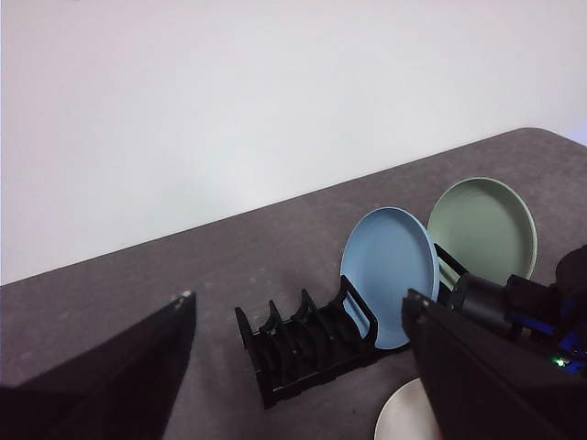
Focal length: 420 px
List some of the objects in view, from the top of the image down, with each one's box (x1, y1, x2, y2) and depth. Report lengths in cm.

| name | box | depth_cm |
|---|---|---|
| green plate | [427, 177, 537, 289] | 64.4 |
| blue plate | [341, 207, 439, 349] | 62.3 |
| black dish rack | [235, 275, 404, 408] | 60.2 |
| beige plate | [374, 379, 442, 440] | 51.9 |

